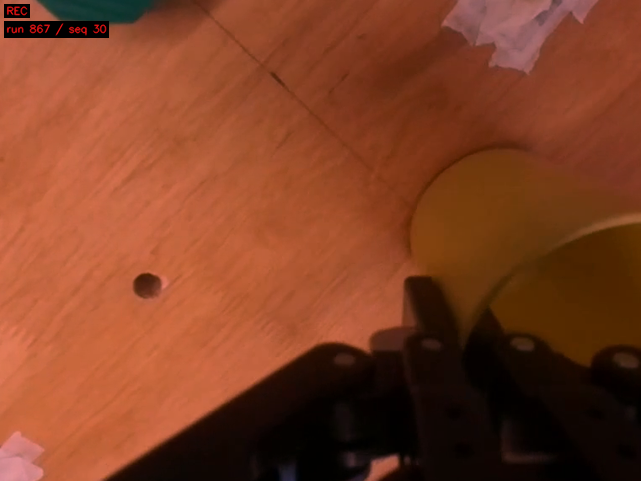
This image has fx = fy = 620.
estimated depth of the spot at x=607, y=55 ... 20.6 cm
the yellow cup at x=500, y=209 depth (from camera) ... 16.4 cm
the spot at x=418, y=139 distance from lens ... 20.6 cm
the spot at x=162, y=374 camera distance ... 22.4 cm
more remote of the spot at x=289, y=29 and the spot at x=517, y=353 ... the spot at x=289, y=29
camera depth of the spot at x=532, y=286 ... 22.2 cm
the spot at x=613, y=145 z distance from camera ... 22.0 cm
